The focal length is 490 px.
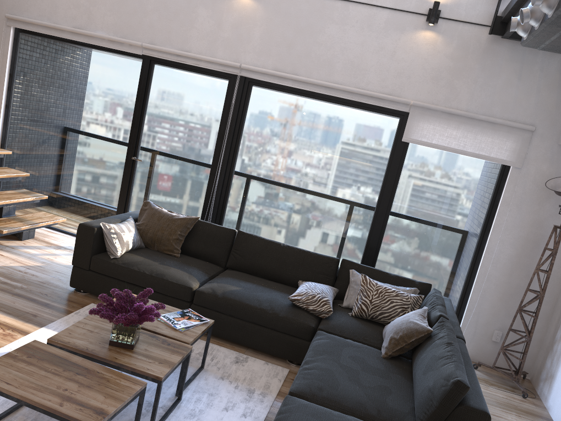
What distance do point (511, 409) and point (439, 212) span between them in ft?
5.63

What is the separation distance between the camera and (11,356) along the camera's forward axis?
228cm

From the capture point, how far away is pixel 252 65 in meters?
4.64

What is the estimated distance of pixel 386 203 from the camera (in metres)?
4.54

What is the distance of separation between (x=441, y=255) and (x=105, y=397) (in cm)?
331

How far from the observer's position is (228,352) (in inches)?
140

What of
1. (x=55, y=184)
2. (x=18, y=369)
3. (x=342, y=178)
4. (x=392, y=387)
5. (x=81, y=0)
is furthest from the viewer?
(x=55, y=184)

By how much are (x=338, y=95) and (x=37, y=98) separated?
3269 mm

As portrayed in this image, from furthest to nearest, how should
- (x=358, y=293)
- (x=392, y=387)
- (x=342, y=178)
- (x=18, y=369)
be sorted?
(x=342, y=178), (x=358, y=293), (x=392, y=387), (x=18, y=369)

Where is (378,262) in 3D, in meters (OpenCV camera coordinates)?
(0.94, 0.50, 4.66)

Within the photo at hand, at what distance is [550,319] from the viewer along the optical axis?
4.28 metres

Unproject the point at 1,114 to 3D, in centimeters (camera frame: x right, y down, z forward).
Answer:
(-305, -105, 537)

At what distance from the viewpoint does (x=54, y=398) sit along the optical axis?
2.05 meters

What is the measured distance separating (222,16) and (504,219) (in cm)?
318

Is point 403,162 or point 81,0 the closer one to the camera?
point 403,162

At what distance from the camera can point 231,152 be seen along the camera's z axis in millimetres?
4837

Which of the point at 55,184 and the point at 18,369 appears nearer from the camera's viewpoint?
the point at 18,369

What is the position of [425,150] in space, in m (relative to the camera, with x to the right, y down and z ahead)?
(1.32, -0.55, 4.45)

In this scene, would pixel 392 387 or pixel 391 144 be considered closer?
pixel 392 387

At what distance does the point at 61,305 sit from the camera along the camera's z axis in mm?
3694

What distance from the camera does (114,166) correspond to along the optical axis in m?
5.17

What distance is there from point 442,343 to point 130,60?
13.1 ft

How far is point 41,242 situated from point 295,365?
2.98m
